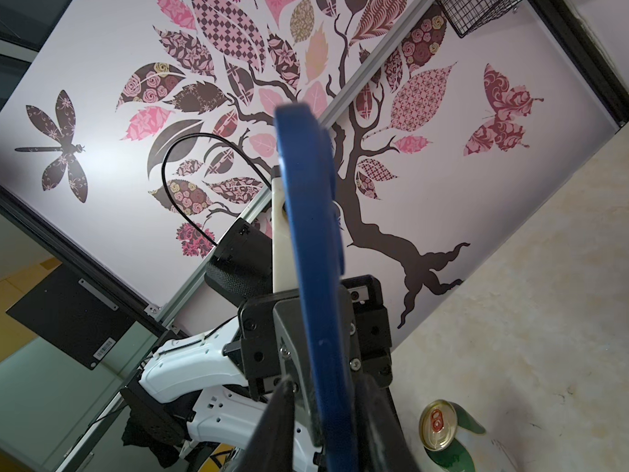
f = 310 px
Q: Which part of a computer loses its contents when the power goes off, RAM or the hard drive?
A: RAM
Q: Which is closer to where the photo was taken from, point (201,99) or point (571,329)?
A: point (571,329)
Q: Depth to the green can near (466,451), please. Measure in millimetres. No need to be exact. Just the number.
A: 341
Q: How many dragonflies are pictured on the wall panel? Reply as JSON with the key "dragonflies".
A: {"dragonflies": 1}
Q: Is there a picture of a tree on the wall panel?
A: Yes, a tree with patterned leaves decorates the panel.
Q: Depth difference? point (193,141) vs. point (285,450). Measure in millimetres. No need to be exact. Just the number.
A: 576
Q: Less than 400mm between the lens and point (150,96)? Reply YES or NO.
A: NO.
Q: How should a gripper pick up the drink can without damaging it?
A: Grip it gently around its sides so that the thin metal doesn't dent.
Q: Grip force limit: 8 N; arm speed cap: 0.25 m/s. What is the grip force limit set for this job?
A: The grip force limit is 8 N.
